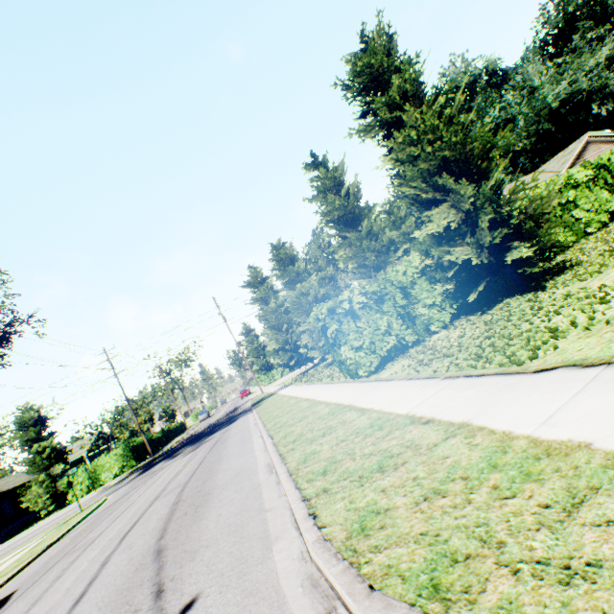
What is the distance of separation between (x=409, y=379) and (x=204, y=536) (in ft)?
15.3

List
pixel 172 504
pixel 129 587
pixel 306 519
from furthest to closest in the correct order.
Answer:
pixel 172 504 > pixel 129 587 > pixel 306 519

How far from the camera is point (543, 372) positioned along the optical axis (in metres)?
3.64

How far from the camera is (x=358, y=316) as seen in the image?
10172mm

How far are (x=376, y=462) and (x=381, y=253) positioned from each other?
14.7 m

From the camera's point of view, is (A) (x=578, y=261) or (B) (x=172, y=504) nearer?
(B) (x=172, y=504)

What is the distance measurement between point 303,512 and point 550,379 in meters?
3.14

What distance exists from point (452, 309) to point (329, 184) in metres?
11.2

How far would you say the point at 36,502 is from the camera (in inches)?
1099

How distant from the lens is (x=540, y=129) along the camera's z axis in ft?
138

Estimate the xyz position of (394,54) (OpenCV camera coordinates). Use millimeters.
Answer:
(2589, -7456, 9055)

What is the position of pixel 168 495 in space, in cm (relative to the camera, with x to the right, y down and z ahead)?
(-408, 555, 903)

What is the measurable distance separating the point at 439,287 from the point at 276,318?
2049cm

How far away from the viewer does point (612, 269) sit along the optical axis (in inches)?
264

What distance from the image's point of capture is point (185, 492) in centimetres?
820

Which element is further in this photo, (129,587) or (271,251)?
(271,251)

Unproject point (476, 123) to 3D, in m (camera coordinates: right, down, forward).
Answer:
(26.85, -29.14, 48.69)

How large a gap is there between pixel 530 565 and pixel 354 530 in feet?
4.77

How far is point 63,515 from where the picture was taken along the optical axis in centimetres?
2181

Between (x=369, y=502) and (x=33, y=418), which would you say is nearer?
(x=369, y=502)

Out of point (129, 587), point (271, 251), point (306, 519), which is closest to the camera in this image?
point (306, 519)

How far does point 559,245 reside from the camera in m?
9.35

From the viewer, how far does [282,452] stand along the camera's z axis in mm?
6441
